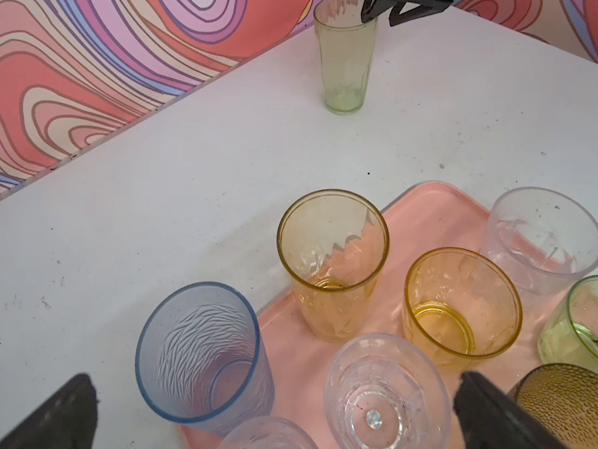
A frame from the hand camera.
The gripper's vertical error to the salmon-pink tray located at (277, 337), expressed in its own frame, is 0.21 m down.
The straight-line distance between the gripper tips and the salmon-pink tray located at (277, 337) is 0.30 m.
